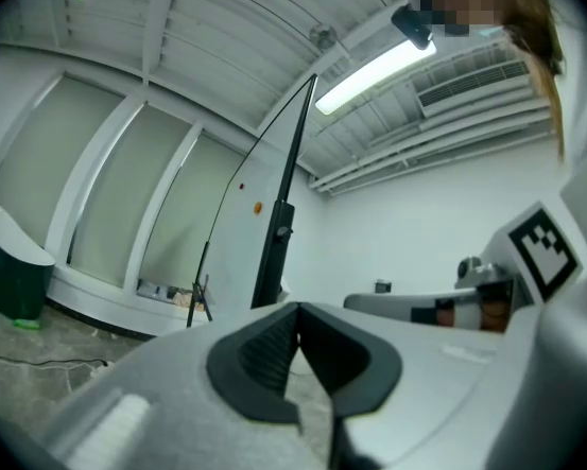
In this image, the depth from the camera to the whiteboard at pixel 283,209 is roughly 9.8 in.
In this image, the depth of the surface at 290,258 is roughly 80.4 in.
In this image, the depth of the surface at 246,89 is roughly 50.8 in.
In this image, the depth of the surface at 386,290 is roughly 55.8 in.
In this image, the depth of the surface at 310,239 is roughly 89.9 in.
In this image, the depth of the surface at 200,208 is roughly 60.2 in.
